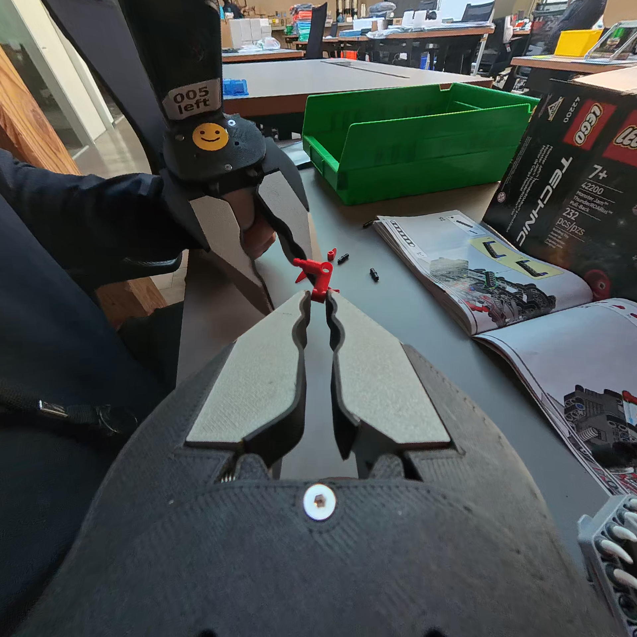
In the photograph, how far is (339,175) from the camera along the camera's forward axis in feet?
1.149

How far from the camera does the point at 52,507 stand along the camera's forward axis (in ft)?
0.486

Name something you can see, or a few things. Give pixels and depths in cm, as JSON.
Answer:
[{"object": "green bin", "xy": [414, 145], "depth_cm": 34.5}]

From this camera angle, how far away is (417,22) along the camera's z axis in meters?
2.471

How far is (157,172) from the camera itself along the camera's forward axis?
95.8cm

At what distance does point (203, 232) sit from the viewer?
182 mm

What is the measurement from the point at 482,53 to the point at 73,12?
418.3 centimetres

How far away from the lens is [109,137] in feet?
12.054

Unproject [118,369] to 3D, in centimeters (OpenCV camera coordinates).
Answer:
(-17.7, 4.5, 23.7)

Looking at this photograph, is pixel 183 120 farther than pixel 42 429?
Yes

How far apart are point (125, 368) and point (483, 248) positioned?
38.9cm

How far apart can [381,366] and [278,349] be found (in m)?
0.036

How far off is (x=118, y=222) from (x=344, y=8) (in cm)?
733.7

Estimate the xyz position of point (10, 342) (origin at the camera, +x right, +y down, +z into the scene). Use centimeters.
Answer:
(-19.0, 1.5, 16.5)

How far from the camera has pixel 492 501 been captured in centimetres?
5.4

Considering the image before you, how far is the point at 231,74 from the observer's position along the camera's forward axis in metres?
0.960

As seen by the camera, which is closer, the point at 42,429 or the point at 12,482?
the point at 12,482

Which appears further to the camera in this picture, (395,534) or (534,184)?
(534,184)
